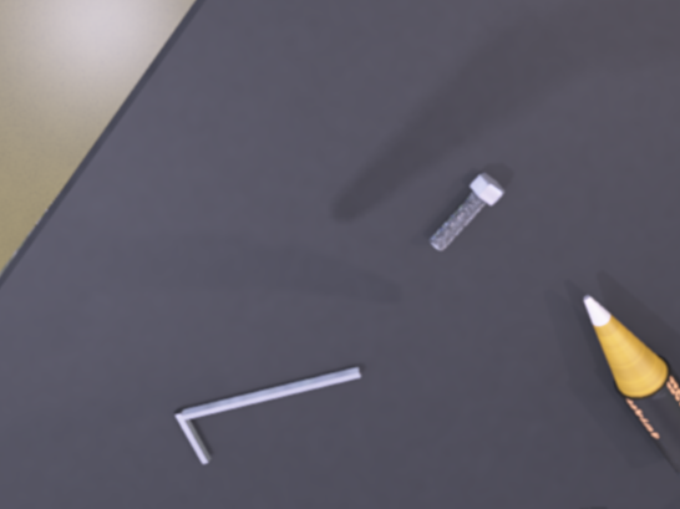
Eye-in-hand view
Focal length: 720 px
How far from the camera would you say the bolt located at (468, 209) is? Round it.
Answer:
around 0.20 m
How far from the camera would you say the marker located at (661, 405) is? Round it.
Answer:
around 0.22 m
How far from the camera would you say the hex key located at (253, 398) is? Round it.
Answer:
around 0.23 m
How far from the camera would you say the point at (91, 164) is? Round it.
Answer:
around 0.20 m
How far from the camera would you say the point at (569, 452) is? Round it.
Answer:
around 0.25 m
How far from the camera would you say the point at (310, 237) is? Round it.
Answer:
around 0.21 m
